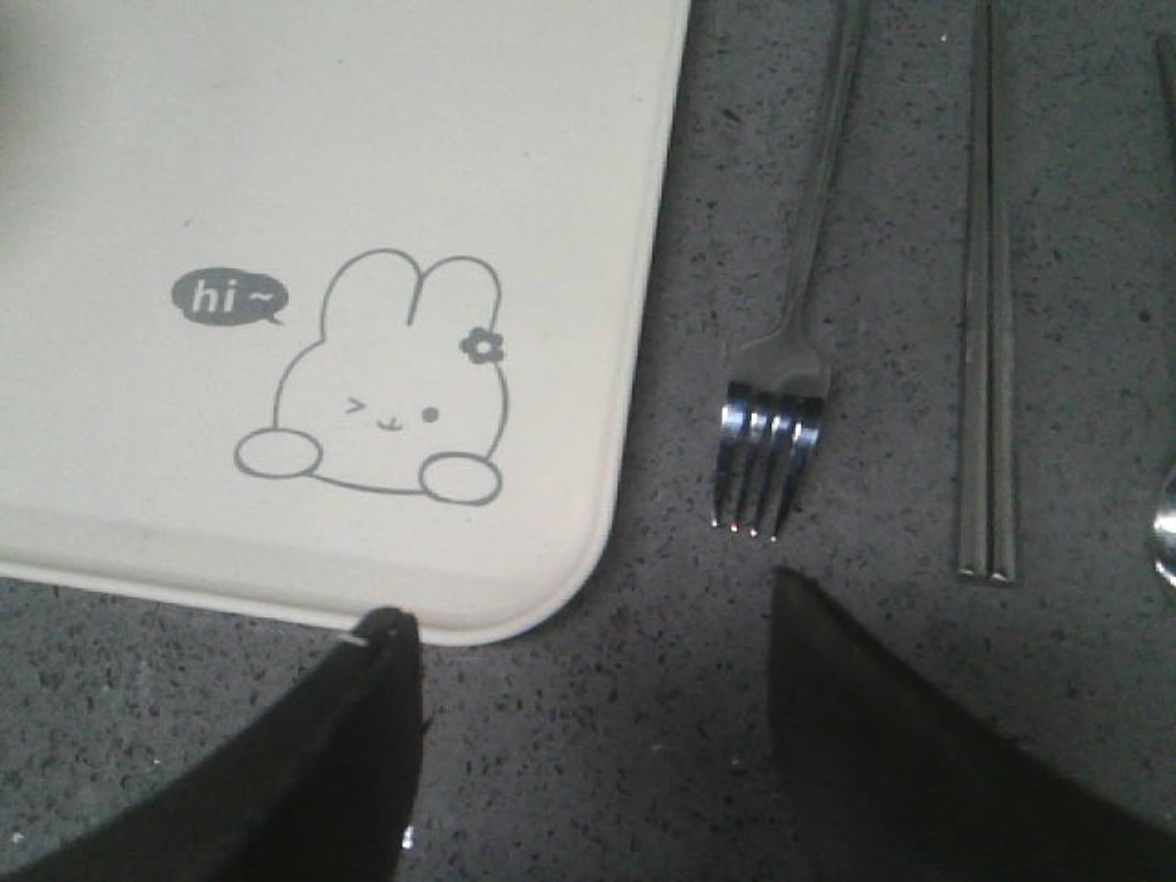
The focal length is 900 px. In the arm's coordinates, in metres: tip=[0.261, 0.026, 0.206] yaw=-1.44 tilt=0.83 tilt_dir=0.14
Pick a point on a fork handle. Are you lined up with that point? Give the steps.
Fork handle: at (811, 228)
Where the gripper would land, going straight down: (609, 758)
Gap right in the picture ≈ 0.060 m
Gap up in the picture ≈ 0.137 m
Picture right, in the arm's axes = (cos(yaw), sin(yaw)) = (cos(-1.44), sin(-1.44)) = (0.130, -0.991)
Picture up, in the arm's axes = (-sin(yaw), cos(yaw)) = (0.991, 0.130)
Move = gap right * picture right + gap up * picture up = 0.060 * (0.130, -0.991) + 0.137 * (0.991, 0.130) = (0.144, -0.042) m
Goal = tip + move = (0.261, 0.026) + (0.144, -0.042) = (0.405, -0.016) m
Length of the move = sqrt(0.144^2 + (-0.042)^2) = 0.150 m
Lined up (within 0.02 m)? 0.150 >= 0.02, so no
